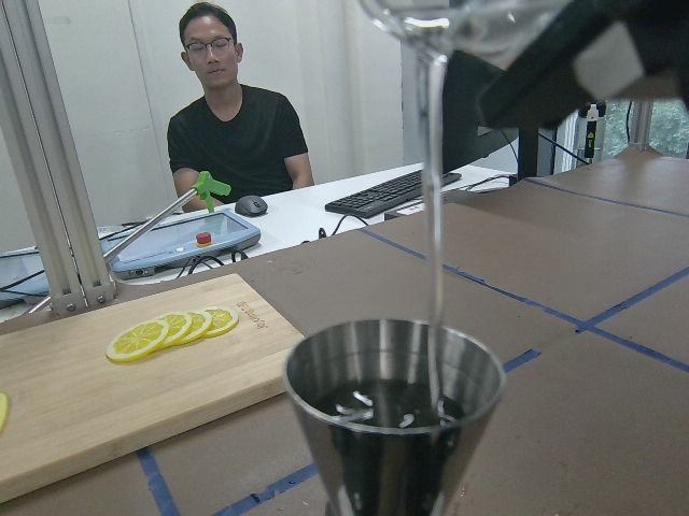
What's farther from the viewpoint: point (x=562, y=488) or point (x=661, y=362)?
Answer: Point (x=661, y=362)
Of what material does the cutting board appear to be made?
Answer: Light-coloured wood.
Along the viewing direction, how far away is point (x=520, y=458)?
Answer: About 13.3 inches
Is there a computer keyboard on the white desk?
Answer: Yes, there is a black keyboard on the white desk.
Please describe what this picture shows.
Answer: A clear liquid is being poured into a cup in the foreground, beside a board holding lemon slices, while a man in glasses and a black shirt sits at a white desk in the background.
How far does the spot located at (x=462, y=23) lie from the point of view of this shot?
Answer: About 4.8 inches
